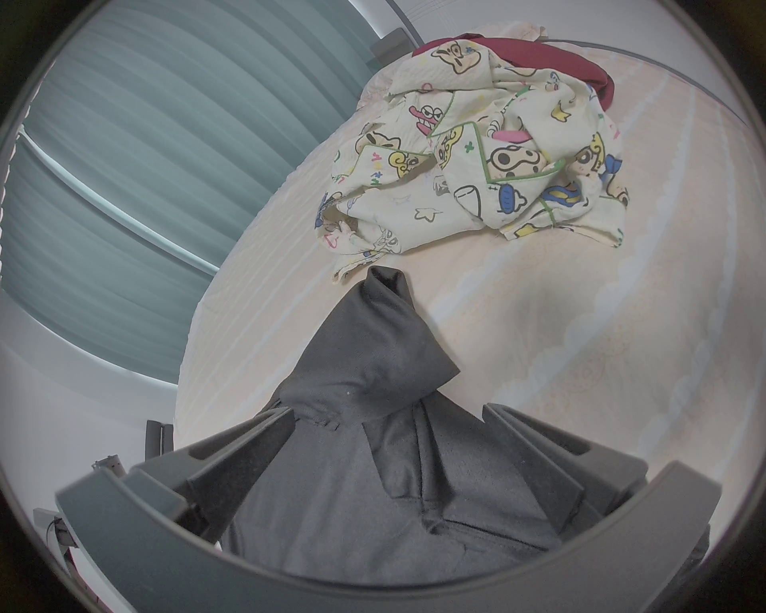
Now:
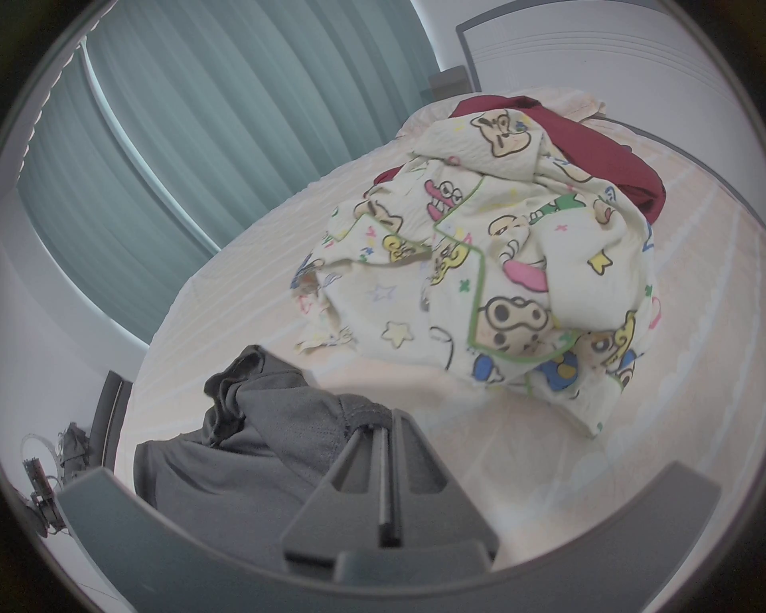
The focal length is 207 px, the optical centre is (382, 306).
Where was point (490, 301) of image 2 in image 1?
[492, 153]
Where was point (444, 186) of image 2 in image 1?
[425, 109]
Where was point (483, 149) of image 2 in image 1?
[447, 71]
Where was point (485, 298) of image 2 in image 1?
[488, 153]
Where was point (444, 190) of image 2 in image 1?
[425, 113]
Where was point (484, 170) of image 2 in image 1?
[453, 87]
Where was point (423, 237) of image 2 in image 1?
[421, 148]
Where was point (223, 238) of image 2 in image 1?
[220, 257]
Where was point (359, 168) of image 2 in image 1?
[333, 144]
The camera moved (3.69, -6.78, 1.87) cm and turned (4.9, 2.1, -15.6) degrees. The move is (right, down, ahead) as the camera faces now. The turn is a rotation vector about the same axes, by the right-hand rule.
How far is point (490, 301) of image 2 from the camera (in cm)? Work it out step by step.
In image 1: (492, 153)
Lens distortion: too large to triangulate
Depth ≈ 10.1 cm
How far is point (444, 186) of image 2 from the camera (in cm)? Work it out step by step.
In image 1: (425, 109)
Lens distortion: too large to triangulate
Depth ≈ 16.3 cm
